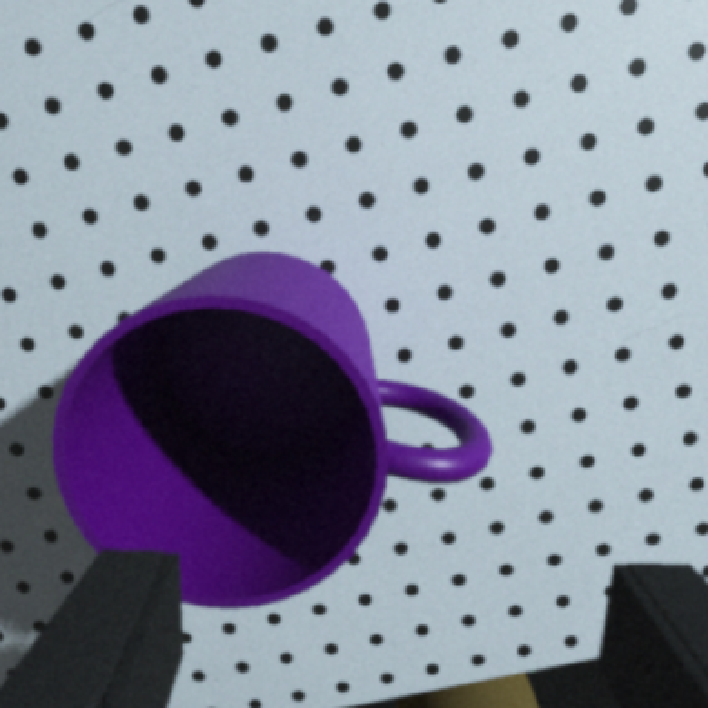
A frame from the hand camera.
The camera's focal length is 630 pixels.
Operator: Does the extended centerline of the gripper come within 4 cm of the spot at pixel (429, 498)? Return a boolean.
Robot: false
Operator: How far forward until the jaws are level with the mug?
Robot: about 16.2 cm
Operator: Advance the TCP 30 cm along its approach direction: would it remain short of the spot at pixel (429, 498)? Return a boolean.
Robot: false
